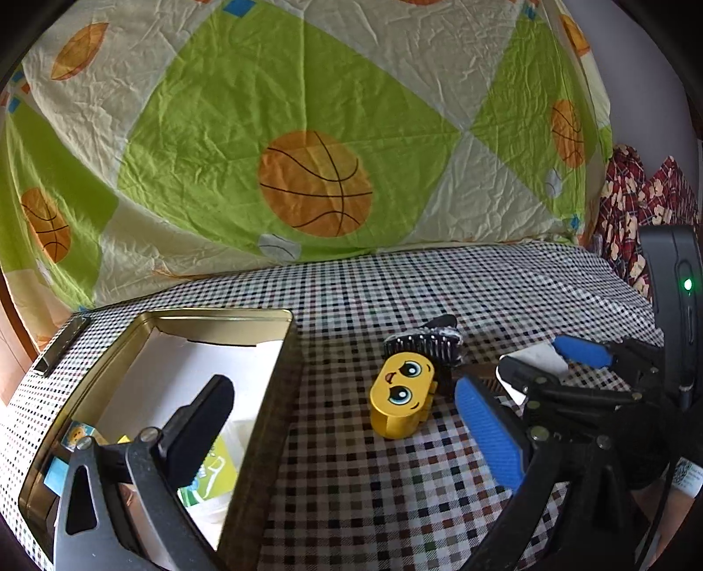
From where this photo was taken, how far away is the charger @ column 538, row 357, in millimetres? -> Maybe 150 millimetres.
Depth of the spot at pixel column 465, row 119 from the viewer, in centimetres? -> Approximately 31.6 centimetres.
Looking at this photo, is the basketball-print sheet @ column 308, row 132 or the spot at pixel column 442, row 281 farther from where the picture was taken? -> My answer is the spot at pixel column 442, row 281.
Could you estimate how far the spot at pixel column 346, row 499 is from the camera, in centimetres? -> It's about 13.4 centimetres away.
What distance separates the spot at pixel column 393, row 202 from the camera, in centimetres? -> The camera is 37.2 centimetres from the spot at pixel column 393, row 202.
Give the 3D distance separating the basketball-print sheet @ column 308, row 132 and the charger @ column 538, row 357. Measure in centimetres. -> Just about 35.1 centimetres.
